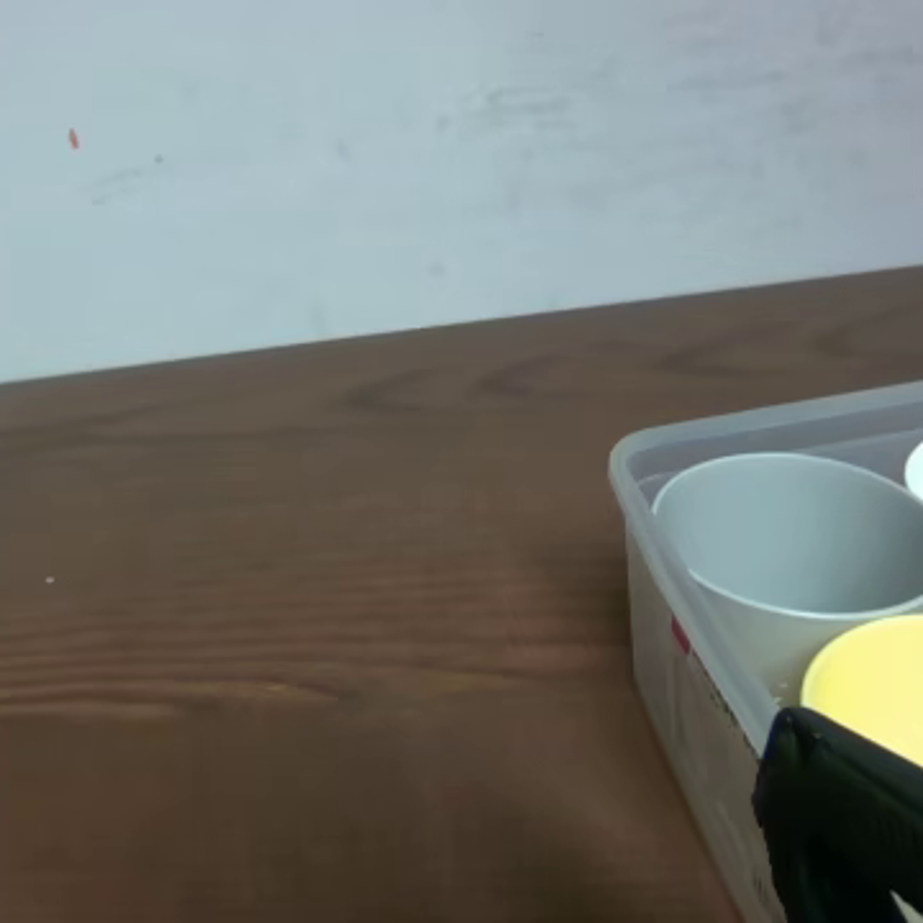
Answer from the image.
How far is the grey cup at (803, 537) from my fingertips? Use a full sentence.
Distance from the claw tips to the grey cup at (803, 537) is estimated at 22.9 centimeters.
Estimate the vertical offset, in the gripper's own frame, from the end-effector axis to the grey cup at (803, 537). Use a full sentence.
The up/down offset of the grey cup at (803, 537) from the tool axis, in the gripper's own frame, is 6.8 centimeters down.
